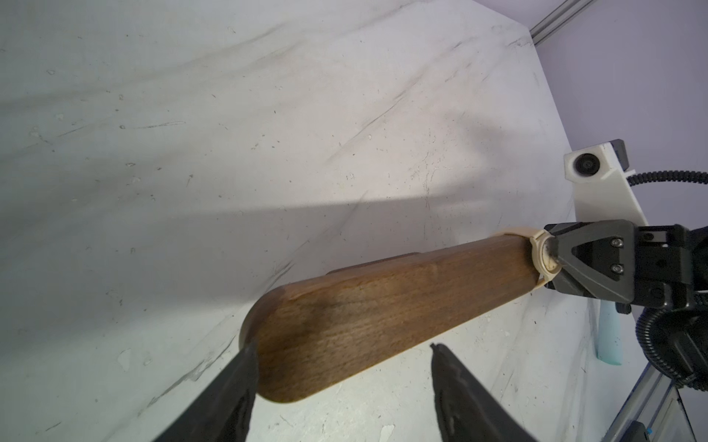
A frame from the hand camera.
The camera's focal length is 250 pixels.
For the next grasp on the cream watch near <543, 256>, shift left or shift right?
Right, as far as I can tell.

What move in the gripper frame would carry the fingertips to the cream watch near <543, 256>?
You'd move 164 millimeters right, 33 millimeters down and 109 millimeters forward.

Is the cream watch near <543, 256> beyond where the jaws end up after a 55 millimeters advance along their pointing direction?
yes

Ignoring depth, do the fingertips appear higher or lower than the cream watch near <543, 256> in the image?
In the image, the fingertips appear lower than the cream watch near <543, 256>.

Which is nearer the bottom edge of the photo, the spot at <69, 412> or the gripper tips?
The spot at <69, 412> is nearer the bottom of the photo than the gripper tips.

